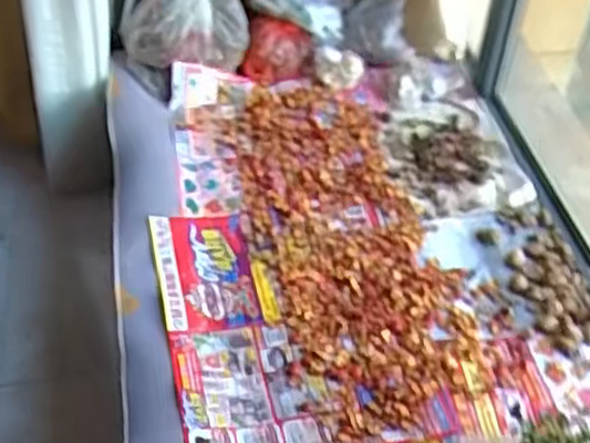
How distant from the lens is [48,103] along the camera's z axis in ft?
6.88

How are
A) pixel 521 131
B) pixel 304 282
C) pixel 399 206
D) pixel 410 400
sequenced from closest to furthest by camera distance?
pixel 410 400 < pixel 304 282 < pixel 399 206 < pixel 521 131

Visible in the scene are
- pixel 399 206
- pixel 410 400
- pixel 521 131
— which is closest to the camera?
pixel 410 400

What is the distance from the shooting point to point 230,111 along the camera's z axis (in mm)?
1835

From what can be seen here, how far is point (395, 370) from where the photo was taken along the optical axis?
1.33m

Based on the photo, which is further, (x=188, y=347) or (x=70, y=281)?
(x=70, y=281)

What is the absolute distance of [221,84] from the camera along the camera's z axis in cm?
189.2

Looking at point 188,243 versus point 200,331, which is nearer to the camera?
point 200,331

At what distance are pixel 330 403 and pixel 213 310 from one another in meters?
0.28

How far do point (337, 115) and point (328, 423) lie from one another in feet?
2.52

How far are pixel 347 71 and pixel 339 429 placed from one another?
90.9 cm

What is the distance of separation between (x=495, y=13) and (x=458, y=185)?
33.8cm

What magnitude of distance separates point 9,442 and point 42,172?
99.6 cm

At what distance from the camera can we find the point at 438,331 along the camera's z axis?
1.39m

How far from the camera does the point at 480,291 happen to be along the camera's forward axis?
4.768 feet

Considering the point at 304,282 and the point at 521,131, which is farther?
the point at 521,131

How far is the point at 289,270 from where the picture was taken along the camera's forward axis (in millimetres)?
1494

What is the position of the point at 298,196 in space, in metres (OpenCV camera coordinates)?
(0.006, -0.048, 1.626)

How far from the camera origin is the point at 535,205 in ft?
5.26

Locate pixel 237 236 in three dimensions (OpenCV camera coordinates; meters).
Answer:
(-0.111, 0.029, 1.573)

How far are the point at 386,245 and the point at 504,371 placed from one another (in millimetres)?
323

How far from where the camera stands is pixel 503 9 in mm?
1647

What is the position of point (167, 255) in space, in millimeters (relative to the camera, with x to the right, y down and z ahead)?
(-238, 63, 1519)
